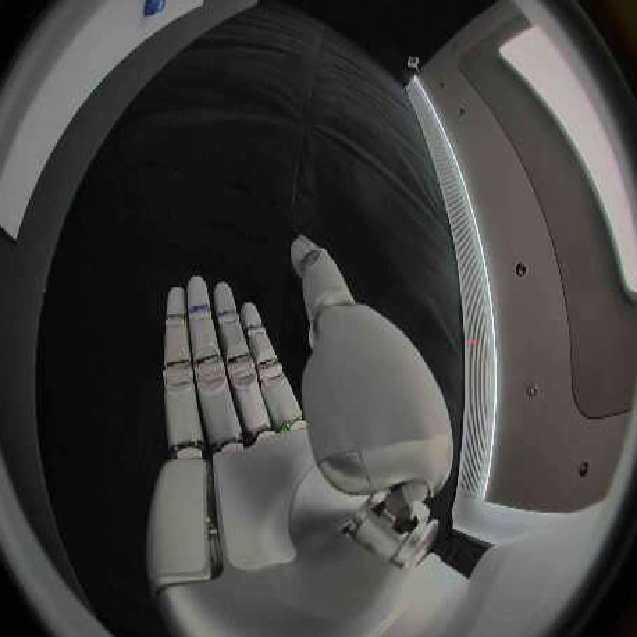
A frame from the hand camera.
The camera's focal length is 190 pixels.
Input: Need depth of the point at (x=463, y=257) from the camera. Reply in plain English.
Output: Maybe 119.2 cm.
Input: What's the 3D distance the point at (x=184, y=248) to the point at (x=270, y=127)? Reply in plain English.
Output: ~54.4 cm
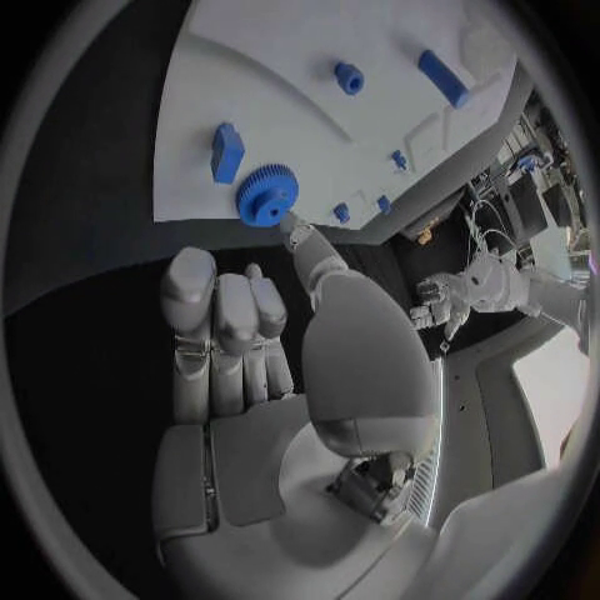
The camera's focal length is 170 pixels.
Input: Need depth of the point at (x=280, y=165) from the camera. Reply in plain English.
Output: Maybe 12.5 cm.
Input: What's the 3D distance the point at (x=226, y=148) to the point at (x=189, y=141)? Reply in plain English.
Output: ~3.3 cm
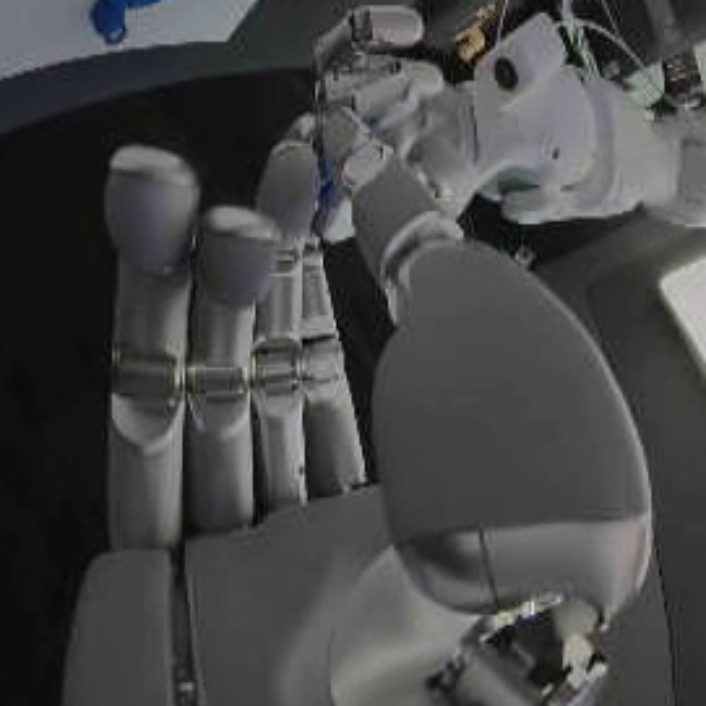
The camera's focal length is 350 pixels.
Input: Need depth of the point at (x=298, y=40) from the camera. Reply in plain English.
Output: Maybe 40.4 cm.
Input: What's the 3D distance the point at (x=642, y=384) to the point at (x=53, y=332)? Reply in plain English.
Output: ~252.1 cm
